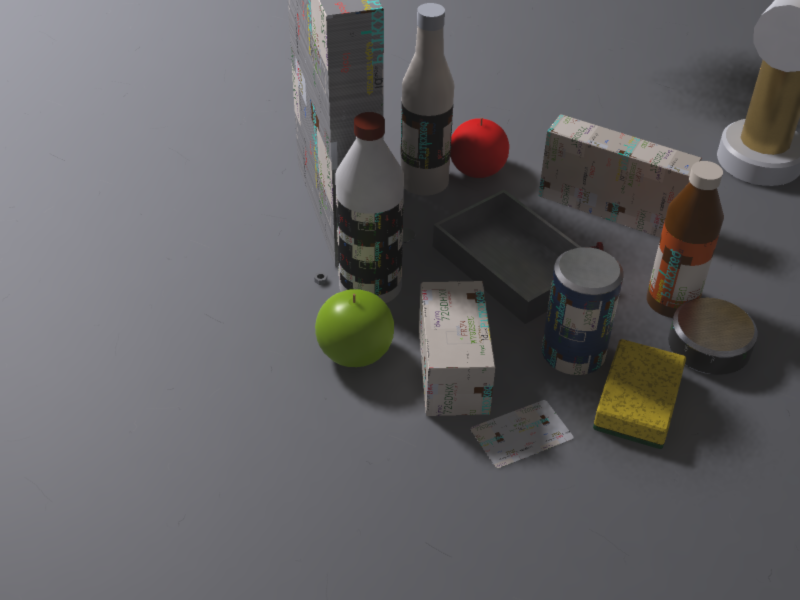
### what is distance between pixel (592, 435) and the card at pixel (521, 433)
(Unit: centimeters)
6.9

### From the camera, how far is pixel (555, 110), in centimeters?
141.8

### please estimate depth for the bottle at pixel (370, 212)
(Unit: centimeters)
105.3

### In this photo, does the card at pixel (521, 433) lie less than 48 centimetres from the point the shot was taken from?
No

### how far away is the can at pixel (712, 335) from the camera in this shot
(Unit: centimeters)
107.0

### how far is it the box at pixel (333, 90) to the can at pixel (712, 335)
(Unit: centimeters)
45.2

### What distance is the box at pixel (333, 90) from the camera at, in centimeters?
102.7

